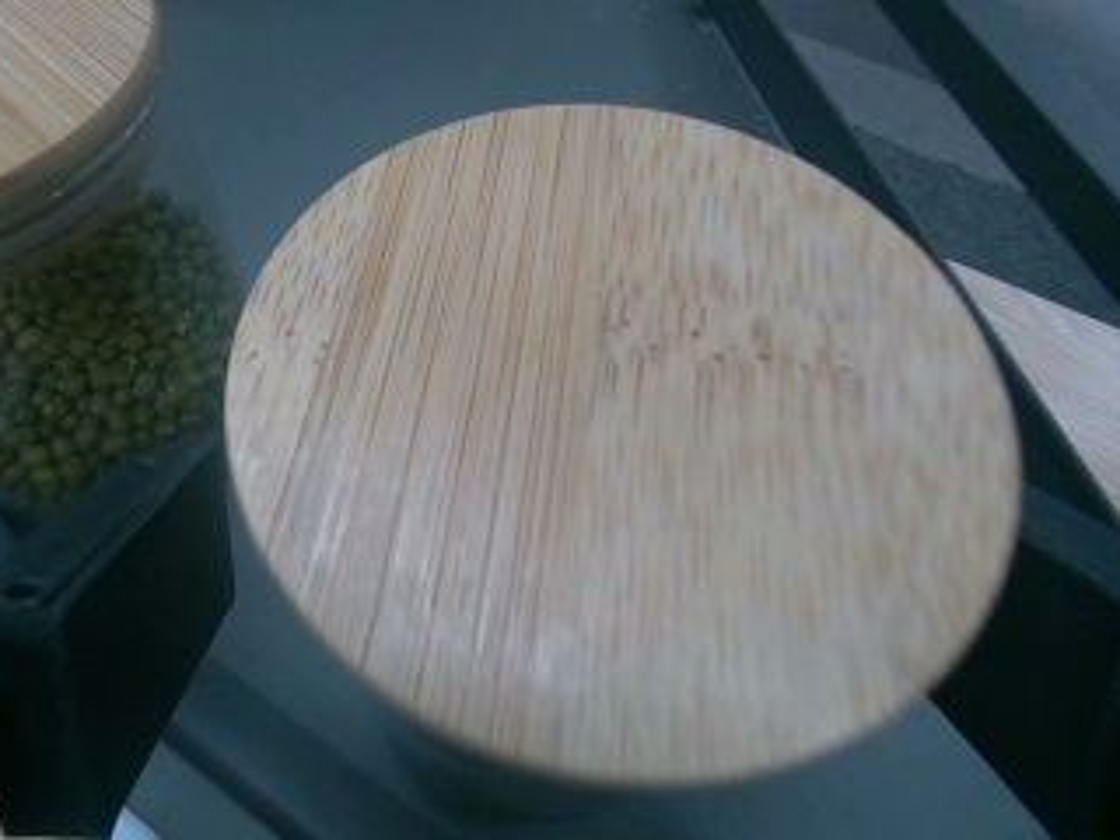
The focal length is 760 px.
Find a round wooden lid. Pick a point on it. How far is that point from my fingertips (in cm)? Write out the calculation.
Where the fingertips would meet: at (534, 465), depth ≈ 11.2 cm
Round wooden lid: at (621, 435), depth ≈ 6.5 cm
Ahead = object depth − fingertip depth = 6.5 − 11.2 = -4.7 cm
Right of the fingertips ≈ 0.4 cm
Down from the fingertips ≈ -0.5 cm
Total distance = √(ahead² + right² + down²) = √((-4.7)² + 0.4² + (-0.5)²) = 4.7 cm
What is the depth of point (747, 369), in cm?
6.8
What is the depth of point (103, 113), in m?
0.089
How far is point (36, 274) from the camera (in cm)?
9.4
